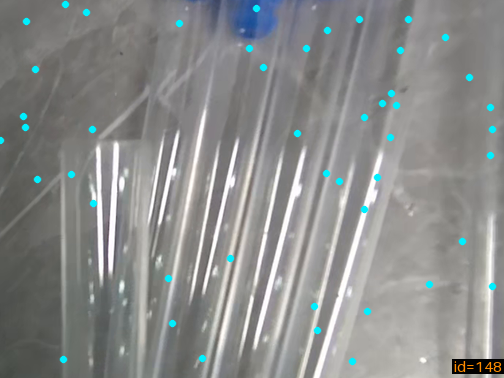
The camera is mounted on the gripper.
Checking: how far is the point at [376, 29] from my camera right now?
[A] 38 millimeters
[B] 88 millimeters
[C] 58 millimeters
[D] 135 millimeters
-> [D]
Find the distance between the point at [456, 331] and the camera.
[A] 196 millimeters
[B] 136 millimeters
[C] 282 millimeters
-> [B]
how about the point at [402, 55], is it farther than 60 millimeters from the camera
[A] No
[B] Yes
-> [B]
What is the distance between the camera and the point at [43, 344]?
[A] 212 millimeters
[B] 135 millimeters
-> [B]
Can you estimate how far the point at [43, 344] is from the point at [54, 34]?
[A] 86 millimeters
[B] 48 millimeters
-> [A]
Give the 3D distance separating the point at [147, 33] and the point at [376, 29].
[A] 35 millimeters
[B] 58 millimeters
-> [B]
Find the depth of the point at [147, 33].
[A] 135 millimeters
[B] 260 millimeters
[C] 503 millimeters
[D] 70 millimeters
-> [A]
